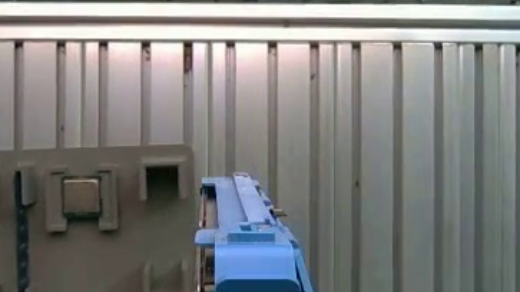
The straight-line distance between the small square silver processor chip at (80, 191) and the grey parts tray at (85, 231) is 4 centimeters.
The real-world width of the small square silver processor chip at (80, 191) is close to 3 centimeters.
